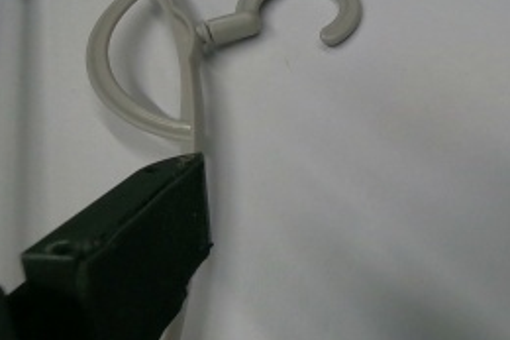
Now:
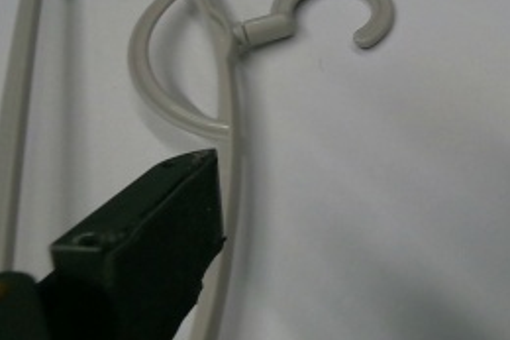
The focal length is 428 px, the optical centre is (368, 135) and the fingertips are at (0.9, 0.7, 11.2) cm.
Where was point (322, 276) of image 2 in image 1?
[293, 275]
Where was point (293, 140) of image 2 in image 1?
[259, 139]
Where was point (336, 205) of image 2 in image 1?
[306, 204]
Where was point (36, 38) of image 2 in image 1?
out of view
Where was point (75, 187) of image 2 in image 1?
[30, 193]
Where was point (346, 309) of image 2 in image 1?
[320, 309]
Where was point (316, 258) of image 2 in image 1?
[287, 258]
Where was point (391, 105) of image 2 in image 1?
[360, 102]
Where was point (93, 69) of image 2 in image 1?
[50, 72]
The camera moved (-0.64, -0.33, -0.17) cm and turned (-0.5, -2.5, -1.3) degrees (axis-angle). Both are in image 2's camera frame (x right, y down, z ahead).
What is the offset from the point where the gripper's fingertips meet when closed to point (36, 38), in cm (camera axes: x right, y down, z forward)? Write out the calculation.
Match in image 1: out of view, so can't triangulate
Depth ≈ 25.1 cm
Right of the camera ≈ -19.7 cm
Down from the camera ≈ -5.7 cm
From the fingertips = (right, down, depth) - fingertips = (-19.7, -5.7, 25.1) - (0.9, 0.7, 11.2) = (-20.6, -6.4, 13.9) cm
Would closing now pinch that exact spot? no
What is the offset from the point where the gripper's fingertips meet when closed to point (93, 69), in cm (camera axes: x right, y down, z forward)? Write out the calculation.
Match in image 1: (50, 72)
Lens distortion: small
Corrected for the turn = (50, 72) rotated by (0.5, 2.5, 1.3) degrees = (79, 63)
Disparity in x = 79 - 93 = -14 px
Pixels from centre = 79 - 368 = -289 px
Depth = (focal length × move right - pixels from centre × move ahead) / disparity = (428 × (-0.64) - (-289) × (-0.17)) / (-14) = (-273.92 - 49.13) / (-14) = -323.05 / (-14) = 23.1 cm
Right of the camera ≈ -15.0 cm
Down from the camera ≈ -3.6 cm
From the fingertips = (right, down, depth) - fingertips = (-15.0, -3.6, 23.1) - (0.9, 0.7, 11.2) = (-15.9, -4.3, 11.9) cm
Would closing now pinch that exact spot? no
